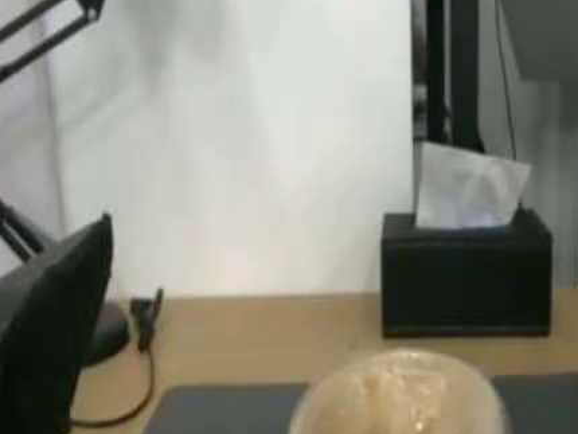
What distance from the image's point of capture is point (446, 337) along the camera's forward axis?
77.5 centimetres

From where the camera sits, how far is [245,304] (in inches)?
37.18

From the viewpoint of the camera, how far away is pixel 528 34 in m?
2.108

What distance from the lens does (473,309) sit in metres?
0.768

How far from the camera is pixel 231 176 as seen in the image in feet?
3.156

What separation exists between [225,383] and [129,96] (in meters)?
0.402

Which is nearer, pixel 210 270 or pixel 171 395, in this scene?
pixel 171 395

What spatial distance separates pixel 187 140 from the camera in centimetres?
96.6

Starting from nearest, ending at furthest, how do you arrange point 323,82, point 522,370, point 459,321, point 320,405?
point 320,405 → point 522,370 → point 459,321 → point 323,82

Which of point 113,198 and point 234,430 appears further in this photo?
point 113,198

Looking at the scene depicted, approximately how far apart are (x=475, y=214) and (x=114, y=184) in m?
0.527

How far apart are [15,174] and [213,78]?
31.2 centimetres

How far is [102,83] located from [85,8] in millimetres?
193

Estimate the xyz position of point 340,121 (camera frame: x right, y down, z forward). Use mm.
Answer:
(74, -100, 929)

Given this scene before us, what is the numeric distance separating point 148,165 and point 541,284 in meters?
0.563

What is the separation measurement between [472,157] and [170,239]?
456mm

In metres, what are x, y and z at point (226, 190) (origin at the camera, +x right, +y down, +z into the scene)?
(-0.090, -0.028, 0.966)

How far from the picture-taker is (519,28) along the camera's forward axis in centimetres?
214.6

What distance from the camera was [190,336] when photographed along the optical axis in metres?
0.848

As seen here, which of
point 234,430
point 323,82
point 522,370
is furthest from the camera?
point 323,82

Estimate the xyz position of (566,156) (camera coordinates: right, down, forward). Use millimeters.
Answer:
(1299, -210, 3023)

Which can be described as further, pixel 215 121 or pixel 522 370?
pixel 215 121

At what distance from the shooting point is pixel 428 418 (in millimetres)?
534
